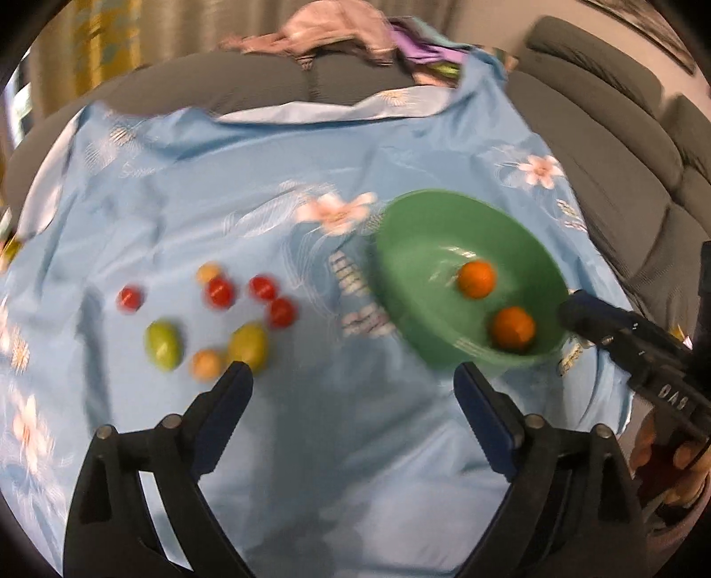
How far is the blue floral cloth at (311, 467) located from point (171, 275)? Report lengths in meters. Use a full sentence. The distance separating the blue floral cloth at (311, 467) and point (171, 275) is roughly 0.236 m.
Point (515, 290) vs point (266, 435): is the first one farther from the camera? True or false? true
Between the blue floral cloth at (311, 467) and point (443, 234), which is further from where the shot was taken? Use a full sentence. Measured from the camera, the farther of point (443, 234) and the blue floral cloth at (311, 467) is point (443, 234).
